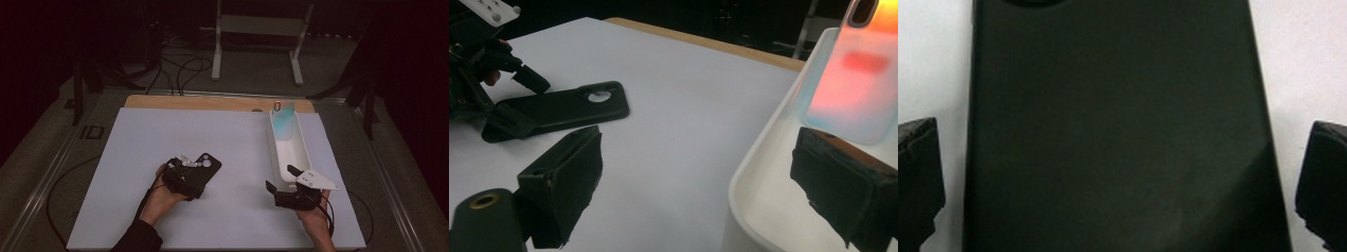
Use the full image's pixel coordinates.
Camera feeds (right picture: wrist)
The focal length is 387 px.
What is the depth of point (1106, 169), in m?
0.086
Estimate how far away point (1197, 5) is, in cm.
10.8
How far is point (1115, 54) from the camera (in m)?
0.103
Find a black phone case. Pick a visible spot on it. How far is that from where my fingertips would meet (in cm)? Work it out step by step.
Where the fingertips would meet: at (1118, 130), depth ≈ 11.2 cm
Black phone case: at (1117, 130), depth ≈ 8.8 cm
Forward = object depth - fingertip depth = 8.8 - 11.2 = -2.4 cm
Right of the fingertips ≈ -0.2 cm
Down from the fingertips ≈ 0.0 cm
Total distance = √(forward² + right² + down²) = √((-2.4)² + (-0.2)² + 0.0²) = 2.4 cm
